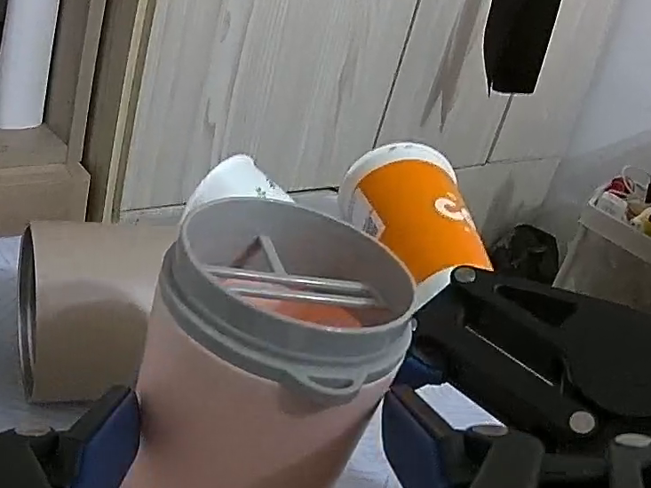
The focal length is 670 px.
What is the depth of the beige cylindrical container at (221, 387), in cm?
13.4
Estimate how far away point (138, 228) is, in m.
0.277
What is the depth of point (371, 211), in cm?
42.8
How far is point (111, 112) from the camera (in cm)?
66.2
